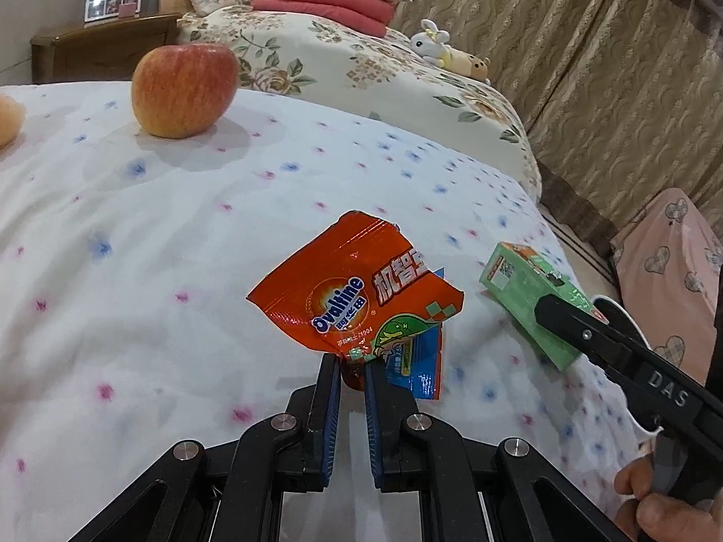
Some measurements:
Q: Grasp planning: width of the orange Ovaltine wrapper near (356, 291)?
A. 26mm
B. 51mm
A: B
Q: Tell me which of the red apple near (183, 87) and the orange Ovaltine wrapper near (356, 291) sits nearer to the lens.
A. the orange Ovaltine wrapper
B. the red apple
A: A
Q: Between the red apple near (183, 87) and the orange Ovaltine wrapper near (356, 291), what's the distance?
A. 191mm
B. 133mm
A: A
